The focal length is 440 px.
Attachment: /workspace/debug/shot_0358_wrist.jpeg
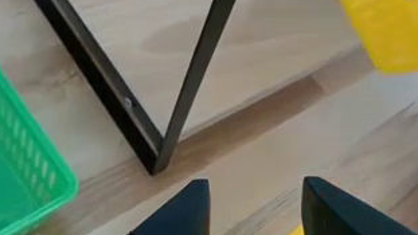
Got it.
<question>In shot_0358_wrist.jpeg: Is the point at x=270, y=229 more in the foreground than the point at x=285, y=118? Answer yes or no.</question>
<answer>Yes.</answer>
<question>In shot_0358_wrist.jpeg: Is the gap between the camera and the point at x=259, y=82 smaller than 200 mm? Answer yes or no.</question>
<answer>No.</answer>
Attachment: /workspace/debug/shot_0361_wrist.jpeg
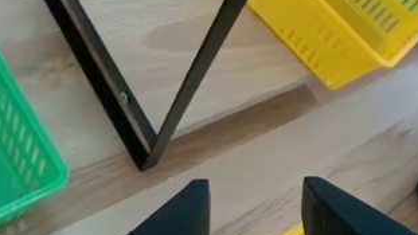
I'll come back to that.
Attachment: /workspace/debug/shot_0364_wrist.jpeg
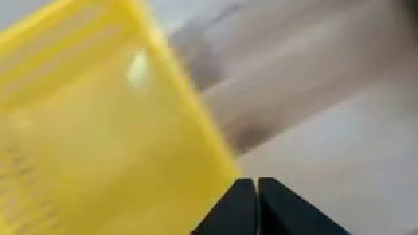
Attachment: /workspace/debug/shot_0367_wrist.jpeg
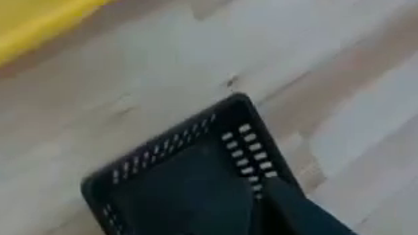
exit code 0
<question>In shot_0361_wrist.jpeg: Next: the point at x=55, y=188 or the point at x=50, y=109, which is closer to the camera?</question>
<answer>The point at x=55, y=188.</answer>
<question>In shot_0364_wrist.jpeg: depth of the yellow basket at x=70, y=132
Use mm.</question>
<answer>259 mm.</answer>
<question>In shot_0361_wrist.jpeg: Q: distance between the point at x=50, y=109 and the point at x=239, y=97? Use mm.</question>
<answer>125 mm.</answer>
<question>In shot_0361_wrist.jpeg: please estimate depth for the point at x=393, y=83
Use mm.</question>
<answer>417 mm.</answer>
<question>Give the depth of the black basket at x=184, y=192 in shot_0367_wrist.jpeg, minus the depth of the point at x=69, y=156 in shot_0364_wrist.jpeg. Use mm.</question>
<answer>45 mm.</answer>
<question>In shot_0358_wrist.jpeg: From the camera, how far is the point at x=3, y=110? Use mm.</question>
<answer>242 mm.</answer>
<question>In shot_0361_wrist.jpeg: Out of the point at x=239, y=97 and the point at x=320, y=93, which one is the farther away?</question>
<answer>The point at x=320, y=93.</answer>
